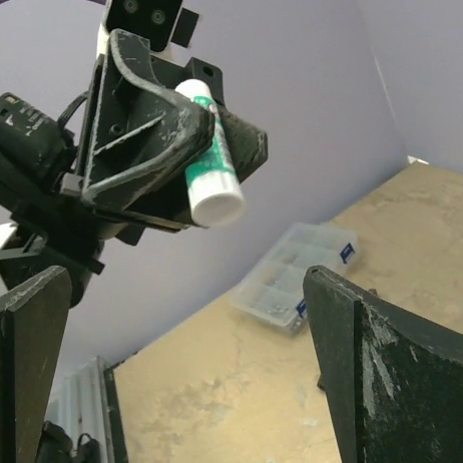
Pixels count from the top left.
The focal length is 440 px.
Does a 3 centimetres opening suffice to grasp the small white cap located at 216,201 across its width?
yes

